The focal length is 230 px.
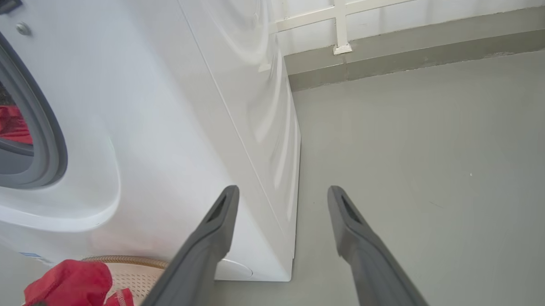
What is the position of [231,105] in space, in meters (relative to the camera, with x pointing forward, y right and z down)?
(0.220, -0.040, -0.047)

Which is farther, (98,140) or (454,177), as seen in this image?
(454,177)

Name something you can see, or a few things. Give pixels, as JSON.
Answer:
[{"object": "grey ring", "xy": [47, 143]}]

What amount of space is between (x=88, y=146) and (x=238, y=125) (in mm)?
150

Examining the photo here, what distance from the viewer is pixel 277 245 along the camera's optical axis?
1.044 feet

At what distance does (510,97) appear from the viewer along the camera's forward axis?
0.563 metres

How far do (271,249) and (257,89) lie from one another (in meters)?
0.215

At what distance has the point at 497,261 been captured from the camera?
1.046 feet

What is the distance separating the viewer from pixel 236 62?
24.2 centimetres

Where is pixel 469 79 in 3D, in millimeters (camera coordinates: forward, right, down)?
(667, 613, -229)

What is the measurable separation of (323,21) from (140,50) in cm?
89.7

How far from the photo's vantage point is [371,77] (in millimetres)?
829

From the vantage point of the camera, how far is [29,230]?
1.155 ft

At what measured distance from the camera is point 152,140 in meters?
0.178

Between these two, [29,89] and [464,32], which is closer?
[29,89]

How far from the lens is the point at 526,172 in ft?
1.329

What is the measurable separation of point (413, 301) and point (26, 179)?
0.426 meters

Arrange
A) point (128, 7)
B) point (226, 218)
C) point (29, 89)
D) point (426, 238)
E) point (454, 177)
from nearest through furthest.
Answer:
1. point (226, 218)
2. point (128, 7)
3. point (29, 89)
4. point (426, 238)
5. point (454, 177)
